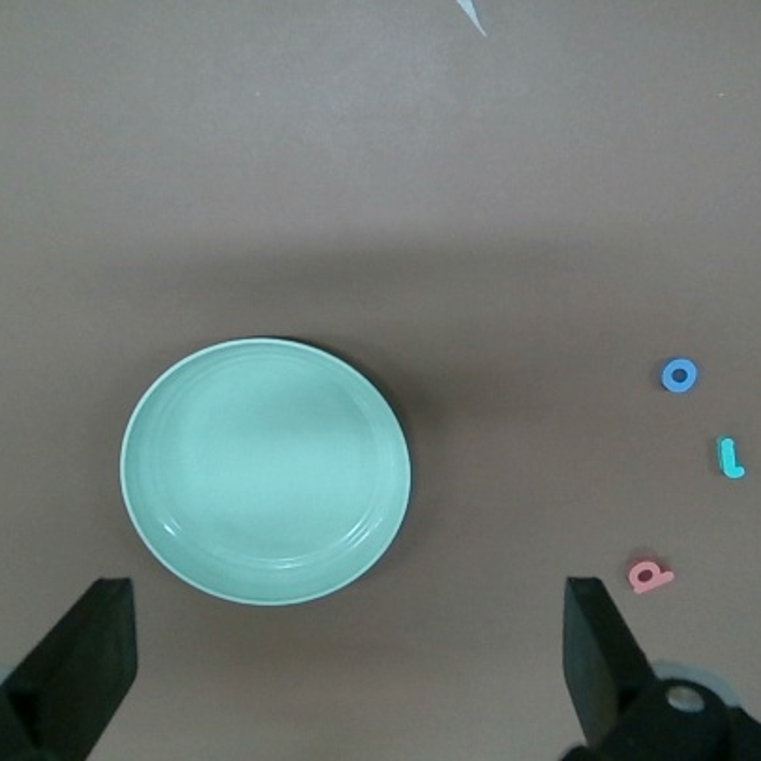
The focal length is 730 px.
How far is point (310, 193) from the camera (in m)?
0.484
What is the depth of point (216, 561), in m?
0.522
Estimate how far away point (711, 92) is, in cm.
47.9
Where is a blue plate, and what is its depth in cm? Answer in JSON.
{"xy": [265, 452], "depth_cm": 51.3}
